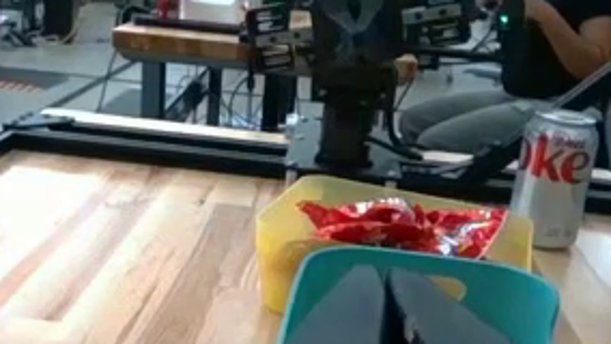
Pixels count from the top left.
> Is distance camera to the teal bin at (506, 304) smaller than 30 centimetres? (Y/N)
N
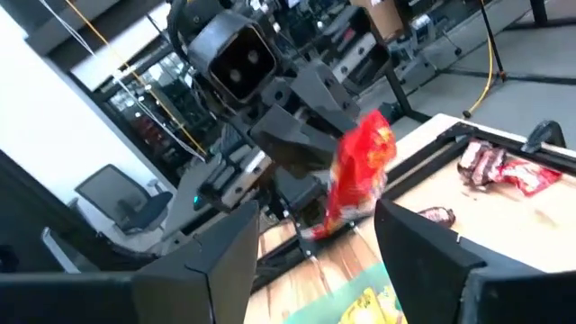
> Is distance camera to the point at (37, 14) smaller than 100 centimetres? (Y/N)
N
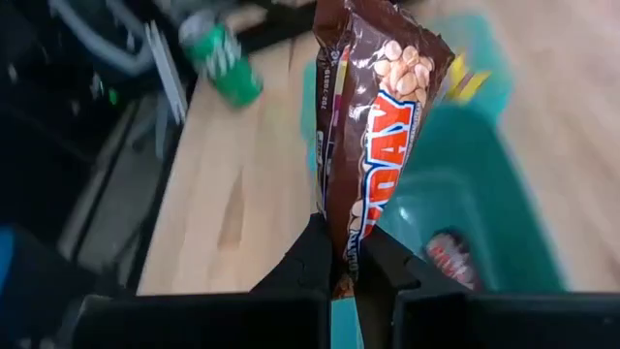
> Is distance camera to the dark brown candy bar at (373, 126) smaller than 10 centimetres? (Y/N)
Y
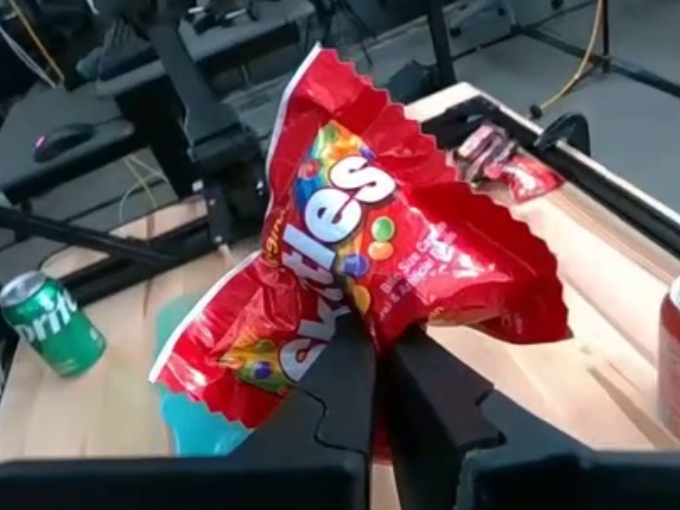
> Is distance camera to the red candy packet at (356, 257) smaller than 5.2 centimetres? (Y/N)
N
